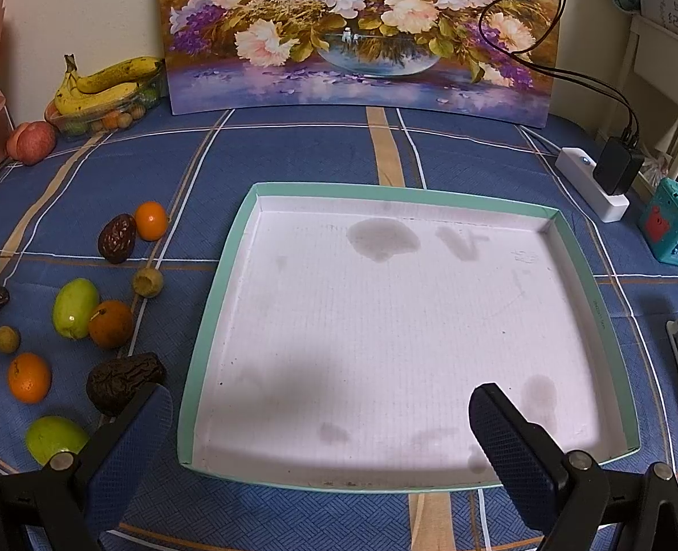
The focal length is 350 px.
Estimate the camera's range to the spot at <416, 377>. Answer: Around 214 millimeters.
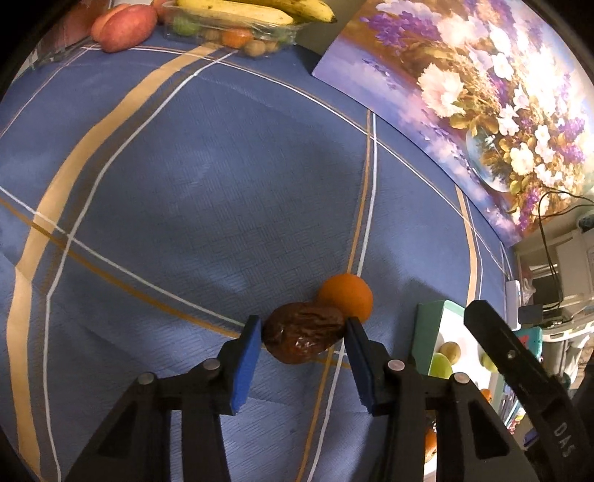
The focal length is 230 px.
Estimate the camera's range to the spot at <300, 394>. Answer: Around 131 millimeters.
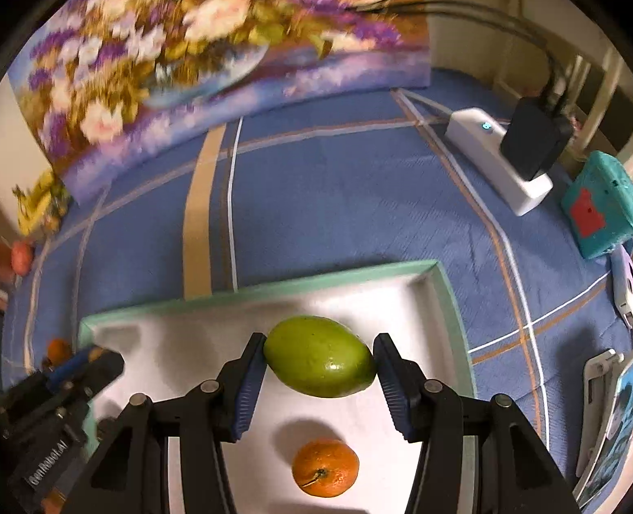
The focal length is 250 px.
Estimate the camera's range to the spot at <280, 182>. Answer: Around 200 millimeters.
